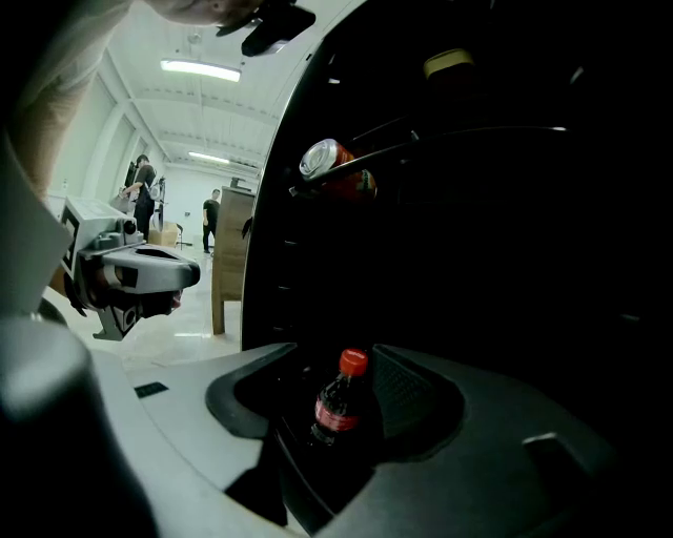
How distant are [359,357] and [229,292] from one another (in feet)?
2.655

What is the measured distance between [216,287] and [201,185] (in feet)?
20.863

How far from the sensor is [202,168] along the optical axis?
4186 millimetres

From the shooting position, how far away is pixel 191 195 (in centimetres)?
431.1

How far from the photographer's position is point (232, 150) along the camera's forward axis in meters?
3.628

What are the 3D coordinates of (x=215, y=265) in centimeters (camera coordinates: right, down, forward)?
(-57.4, -0.4, 67.0)

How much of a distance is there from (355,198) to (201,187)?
22.770 feet

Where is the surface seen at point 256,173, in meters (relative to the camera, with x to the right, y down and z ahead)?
(-2.789, -3.332, 4.946)

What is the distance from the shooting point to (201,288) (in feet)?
4.350

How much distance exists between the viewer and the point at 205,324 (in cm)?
78.1

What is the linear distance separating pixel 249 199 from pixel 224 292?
49.4cm

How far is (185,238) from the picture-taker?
176.92 inches

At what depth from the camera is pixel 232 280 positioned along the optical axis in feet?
2.419

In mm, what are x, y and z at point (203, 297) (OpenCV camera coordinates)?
(-1113, 272, 1130)

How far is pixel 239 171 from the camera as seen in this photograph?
474.3 centimetres

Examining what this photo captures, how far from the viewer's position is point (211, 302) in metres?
0.686
